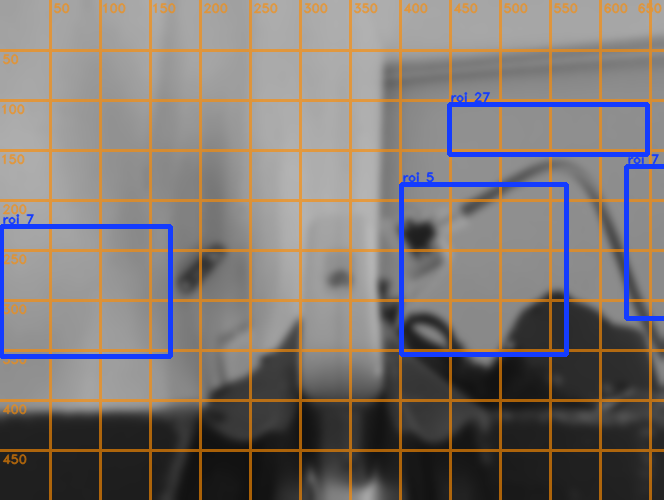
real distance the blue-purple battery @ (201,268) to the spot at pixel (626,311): 77.0 cm
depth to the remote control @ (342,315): 10.1 cm
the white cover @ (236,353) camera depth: 32.3 cm
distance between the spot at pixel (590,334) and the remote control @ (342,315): 16.1 cm
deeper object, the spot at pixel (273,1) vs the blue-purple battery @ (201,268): the spot at pixel (273,1)
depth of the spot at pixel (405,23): 81.8 cm
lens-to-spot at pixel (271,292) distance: 38.1 cm
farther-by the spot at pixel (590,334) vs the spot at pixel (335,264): 9.6 cm
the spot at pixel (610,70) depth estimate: 83.5 cm
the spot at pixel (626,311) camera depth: 76.5 cm
